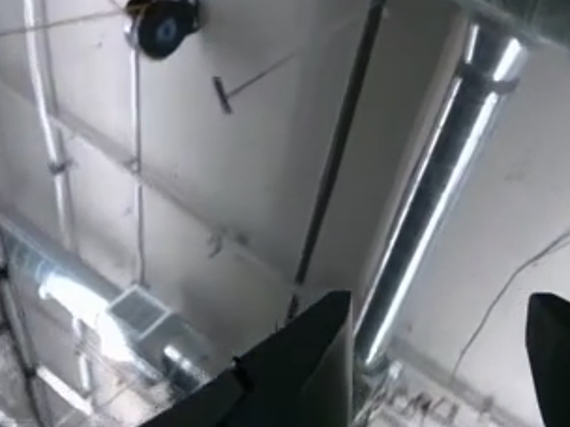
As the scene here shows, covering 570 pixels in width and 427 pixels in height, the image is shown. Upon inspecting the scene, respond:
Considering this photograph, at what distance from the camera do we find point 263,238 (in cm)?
312.4

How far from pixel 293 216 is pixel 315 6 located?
40.98 inches

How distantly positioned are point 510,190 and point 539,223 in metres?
0.174

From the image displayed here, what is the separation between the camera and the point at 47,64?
328.8cm

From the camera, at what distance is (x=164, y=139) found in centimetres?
310.9

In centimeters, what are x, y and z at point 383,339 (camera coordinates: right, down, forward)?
(49.8, 63.2, 299.8)

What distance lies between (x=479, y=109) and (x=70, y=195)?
270.4cm

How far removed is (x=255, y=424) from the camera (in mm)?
62

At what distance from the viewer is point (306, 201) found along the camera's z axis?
2.811 metres

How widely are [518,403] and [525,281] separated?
807 mm

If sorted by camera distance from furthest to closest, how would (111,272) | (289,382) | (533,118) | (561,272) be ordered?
(111,272), (561,272), (533,118), (289,382)

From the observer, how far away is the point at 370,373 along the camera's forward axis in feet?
10.546

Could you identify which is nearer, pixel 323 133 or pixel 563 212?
pixel 563 212

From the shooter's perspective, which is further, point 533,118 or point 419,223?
point 419,223

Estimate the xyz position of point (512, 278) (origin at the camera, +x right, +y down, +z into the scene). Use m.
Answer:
(0.941, 0.269, 2.395)

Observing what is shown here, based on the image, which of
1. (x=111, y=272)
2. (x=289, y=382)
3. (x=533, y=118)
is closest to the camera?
(x=289, y=382)

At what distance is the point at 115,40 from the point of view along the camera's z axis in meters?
2.923

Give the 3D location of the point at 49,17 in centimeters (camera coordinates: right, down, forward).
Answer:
(-109.7, -93.3, 309.8)

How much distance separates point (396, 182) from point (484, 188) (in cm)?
37.3

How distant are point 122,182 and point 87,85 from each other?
560mm

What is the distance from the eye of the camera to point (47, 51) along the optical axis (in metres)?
3.231

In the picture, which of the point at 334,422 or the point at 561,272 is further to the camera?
the point at 561,272

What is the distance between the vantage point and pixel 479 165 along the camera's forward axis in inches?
86.35
